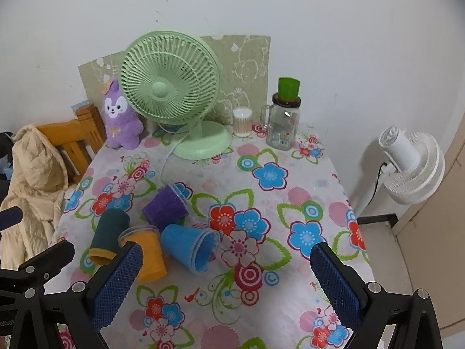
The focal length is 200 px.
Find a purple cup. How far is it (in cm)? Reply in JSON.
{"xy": [165, 209], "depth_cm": 34.6}
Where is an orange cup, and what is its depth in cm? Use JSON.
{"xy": [149, 254], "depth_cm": 28.6}
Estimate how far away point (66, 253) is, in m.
0.109
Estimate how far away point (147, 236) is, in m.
0.299
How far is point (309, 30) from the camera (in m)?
0.397
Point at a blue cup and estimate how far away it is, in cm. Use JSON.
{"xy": [192, 244], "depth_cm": 28.5}
